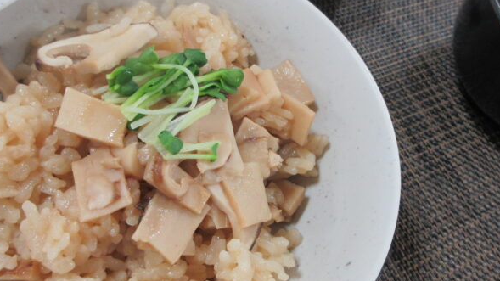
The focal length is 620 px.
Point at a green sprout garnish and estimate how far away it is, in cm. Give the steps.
Position in the image: (170, 98)
Opposite edges: (107, 88), (233, 93)
Size in pixels = √((233 - 107)² + (93 - 88)²) = 126 px
True size ≈ 3.2 cm
Depth = focal length · true size / size in pixels = 620 · 3.2 / 126 = 15.7 cm
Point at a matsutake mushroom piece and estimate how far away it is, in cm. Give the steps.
Position in the image: (97, 48)
Opposite edges: (36, 64), (156, 33)
Size in pixels = √((156 - 36)² + (64 - 33)²) = 124 px
True size ≈ 3.3 cm
Depth = focal length · true size / size in pixels = 620 · 3.3 / 124 = 16.5 cm
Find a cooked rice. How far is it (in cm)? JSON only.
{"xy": [105, 244], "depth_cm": 14.9}
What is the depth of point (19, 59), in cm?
17.7
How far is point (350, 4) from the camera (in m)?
0.245
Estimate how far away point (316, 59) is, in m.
0.177
